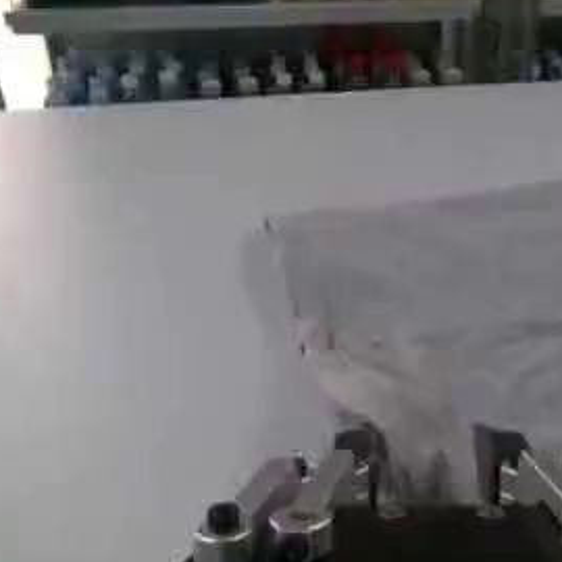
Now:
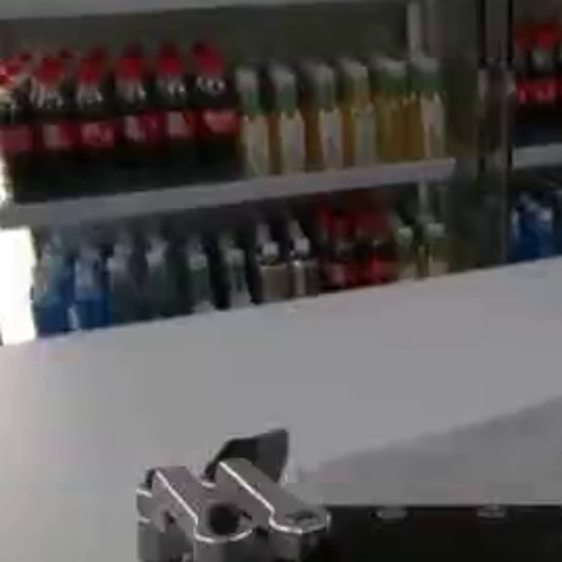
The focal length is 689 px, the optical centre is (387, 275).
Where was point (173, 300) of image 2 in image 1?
hidden
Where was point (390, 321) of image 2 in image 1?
[380, 116]
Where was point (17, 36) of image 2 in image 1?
out of view
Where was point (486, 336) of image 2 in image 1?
[471, 135]
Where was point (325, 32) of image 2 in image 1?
out of view
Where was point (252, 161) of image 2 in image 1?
out of view
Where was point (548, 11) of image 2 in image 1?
out of view
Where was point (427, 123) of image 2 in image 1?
out of view
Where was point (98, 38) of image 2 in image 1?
out of view
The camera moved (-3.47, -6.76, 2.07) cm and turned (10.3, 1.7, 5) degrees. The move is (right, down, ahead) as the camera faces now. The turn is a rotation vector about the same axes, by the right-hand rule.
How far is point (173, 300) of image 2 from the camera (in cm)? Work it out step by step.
Same point in image 1: hidden, so can't triangulate
Depth ≈ 137.6 cm
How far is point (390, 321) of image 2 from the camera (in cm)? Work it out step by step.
Same point in image 1: (380, 116)
Lens distortion: small
Corrected for the turn = (380, 116) rotated by (-10.3, -1.7, -5) degrees = (352, 244)
Shift in y = 244 − 321 = -77 px
Pixels from centre = 244 − 275 = -31 px
Depth = (focal length × move down − pixels from centre × move ahead) / shift = (689 × (-6.76) − (-31) × 2.07) / (-77) = (-4657.64 − (-64.17)) / (-77) = -4593.47 / (-77) = 59.7 cm
